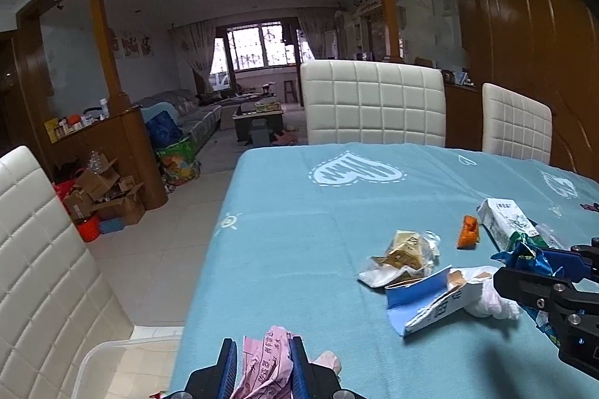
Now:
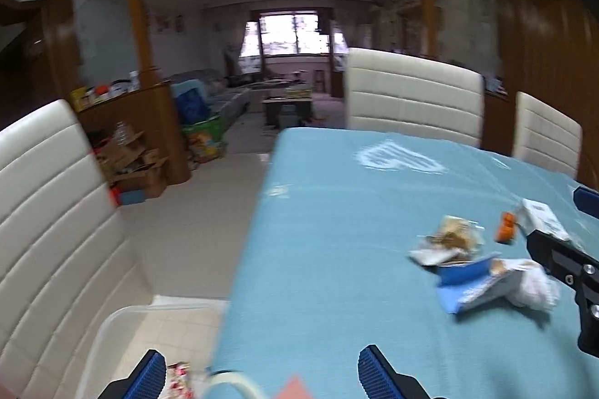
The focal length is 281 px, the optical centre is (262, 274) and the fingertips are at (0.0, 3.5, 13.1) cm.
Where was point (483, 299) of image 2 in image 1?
[435, 317]
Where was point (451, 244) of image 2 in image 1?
[401, 262]
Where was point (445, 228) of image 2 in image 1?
[397, 245]
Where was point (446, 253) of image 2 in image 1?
[395, 272]
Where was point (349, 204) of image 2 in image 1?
[298, 228]
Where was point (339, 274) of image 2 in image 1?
[283, 306]
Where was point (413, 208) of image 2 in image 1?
[367, 224]
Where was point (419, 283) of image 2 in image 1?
[367, 307]
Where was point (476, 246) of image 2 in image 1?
[431, 258]
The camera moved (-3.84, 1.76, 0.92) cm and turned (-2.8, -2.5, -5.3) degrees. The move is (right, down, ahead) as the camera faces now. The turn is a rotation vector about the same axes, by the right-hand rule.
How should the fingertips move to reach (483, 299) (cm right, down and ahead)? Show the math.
Match in image 1: (435, 317)
Lens distortion: too large to triangulate
Depth ≈ 17.1 cm
Right of the camera ≈ 17.6 cm
Down from the camera ≈ 2.0 cm
From the fingertips = (right, down, depth) − fingertips = (17.6, 2.0, 17.1) − (0.0, 3.5, 13.1) = (17.6, -1.5, 4.0) cm
If I closed now, would that point be between the fingertips? no
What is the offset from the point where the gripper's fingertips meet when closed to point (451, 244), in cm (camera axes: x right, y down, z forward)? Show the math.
Match in image 1: (401, 262)
Lens distortion: too large to triangulate
Depth ≈ 20.6 cm
Right of the camera ≈ 16.8 cm
Down from the camera ≈ -2.7 cm
From the fingertips = (right, down, depth) − fingertips = (16.8, -2.7, 20.6) − (0.0, 3.5, 13.1) = (16.8, -6.2, 7.5) cm
If I closed now, would that point be between the fingertips? no
